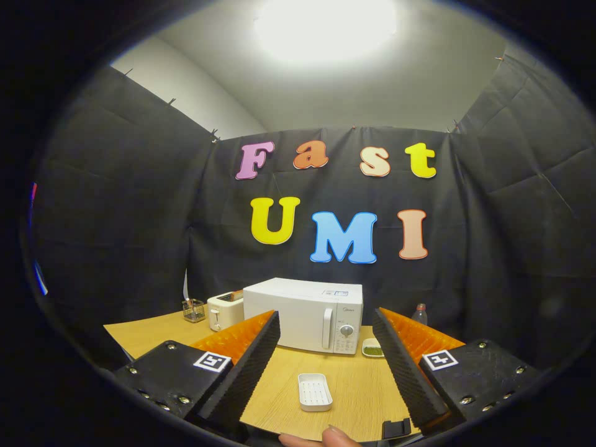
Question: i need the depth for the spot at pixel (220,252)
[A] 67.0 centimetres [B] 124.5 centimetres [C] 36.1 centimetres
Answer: [B] 124.5 centimetres

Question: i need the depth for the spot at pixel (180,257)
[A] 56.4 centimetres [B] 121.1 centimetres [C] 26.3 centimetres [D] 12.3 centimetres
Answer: [B] 121.1 centimetres

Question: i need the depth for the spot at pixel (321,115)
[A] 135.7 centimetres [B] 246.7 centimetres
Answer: [B] 246.7 centimetres

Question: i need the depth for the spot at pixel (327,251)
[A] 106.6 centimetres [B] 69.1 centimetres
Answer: [A] 106.6 centimetres

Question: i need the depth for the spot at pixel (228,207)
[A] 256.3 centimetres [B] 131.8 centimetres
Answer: [B] 131.8 centimetres

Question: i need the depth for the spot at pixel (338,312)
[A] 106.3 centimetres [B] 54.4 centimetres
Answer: [B] 54.4 centimetres

